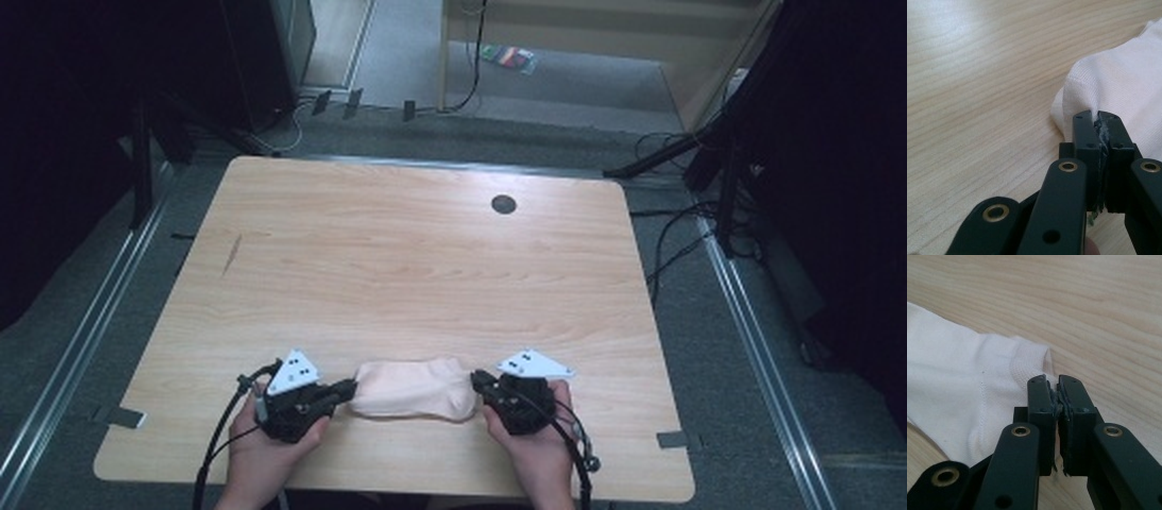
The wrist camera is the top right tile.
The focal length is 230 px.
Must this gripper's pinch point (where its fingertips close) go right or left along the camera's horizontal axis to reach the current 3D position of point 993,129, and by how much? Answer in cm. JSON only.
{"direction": "left", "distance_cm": 5.0}

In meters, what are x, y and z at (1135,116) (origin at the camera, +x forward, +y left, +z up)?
(0.116, -0.054, 0.006)

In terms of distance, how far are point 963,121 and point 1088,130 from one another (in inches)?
3.09

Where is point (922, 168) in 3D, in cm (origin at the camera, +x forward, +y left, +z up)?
(12.3, 5.4, -2.0)

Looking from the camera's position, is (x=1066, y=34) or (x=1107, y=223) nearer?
(x=1107, y=223)

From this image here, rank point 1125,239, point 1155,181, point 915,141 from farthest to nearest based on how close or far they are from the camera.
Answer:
point 915,141, point 1125,239, point 1155,181

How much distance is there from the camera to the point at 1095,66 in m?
0.117

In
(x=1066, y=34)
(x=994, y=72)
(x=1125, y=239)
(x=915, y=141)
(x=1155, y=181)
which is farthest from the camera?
(x=1066, y=34)

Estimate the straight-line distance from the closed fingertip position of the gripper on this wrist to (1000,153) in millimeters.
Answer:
50

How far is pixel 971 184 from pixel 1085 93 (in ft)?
0.232

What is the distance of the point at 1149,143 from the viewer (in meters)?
0.106

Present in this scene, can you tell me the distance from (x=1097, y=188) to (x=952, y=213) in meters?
0.071

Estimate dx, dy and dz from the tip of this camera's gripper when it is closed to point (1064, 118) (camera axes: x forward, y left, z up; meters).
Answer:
(0.002, 0.013, 0.012)

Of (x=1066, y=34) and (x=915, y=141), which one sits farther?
(x=1066, y=34)

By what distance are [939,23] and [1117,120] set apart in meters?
0.152

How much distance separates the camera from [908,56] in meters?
0.160

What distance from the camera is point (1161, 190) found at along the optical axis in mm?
57

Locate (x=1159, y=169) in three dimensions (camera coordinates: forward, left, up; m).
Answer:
(0.066, -0.039, -0.013)

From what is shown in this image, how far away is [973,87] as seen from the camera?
150mm

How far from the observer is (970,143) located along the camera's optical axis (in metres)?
0.131

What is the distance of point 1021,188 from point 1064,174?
55mm

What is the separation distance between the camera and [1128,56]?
0.477ft

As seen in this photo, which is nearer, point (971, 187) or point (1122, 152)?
point (1122, 152)

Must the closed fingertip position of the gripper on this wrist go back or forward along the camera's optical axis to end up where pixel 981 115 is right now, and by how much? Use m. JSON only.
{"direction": "forward", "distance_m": 0.030}

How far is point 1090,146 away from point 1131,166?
0.052ft

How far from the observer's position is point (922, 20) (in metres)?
0.179

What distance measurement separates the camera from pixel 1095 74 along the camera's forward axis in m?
0.112
